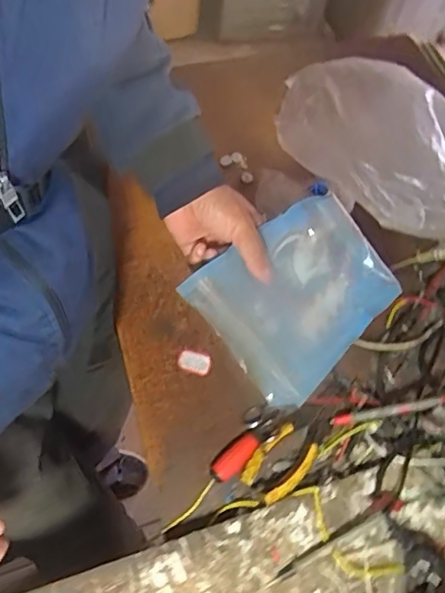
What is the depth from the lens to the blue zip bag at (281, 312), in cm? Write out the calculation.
Opposite edges: (231, 354), (368, 241)
True size across the line of sight ≈ 17.9 cm
Apparent size = √((368 - 231)² + (354 - 241)²) = 178 px
Focal length ≈ 550 px
Depth = focal length · true size / apparent size = 550 · 17.9 / 178 = 55.3 cm
